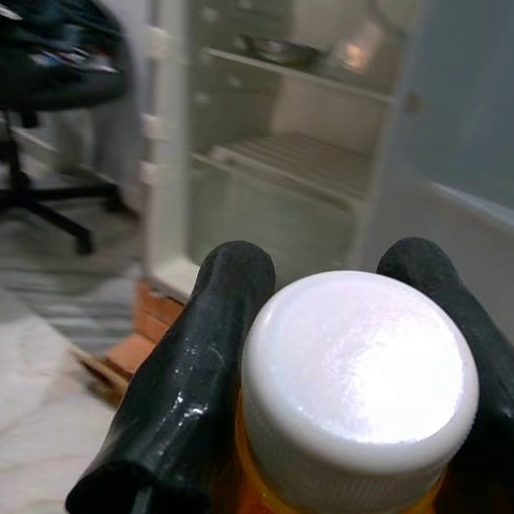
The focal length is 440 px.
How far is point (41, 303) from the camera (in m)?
1.030
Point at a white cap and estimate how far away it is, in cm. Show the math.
Location: (360, 377)
Edge pixels: (243, 391), (478, 391)
Span in the image = 478 - 243 = 235 px
True span ~ 3.1 cm
Depth = focal length * true span / span in the image = 440 * 3.1 / 235 = 5.8 cm
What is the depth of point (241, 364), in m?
0.065
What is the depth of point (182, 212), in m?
0.818
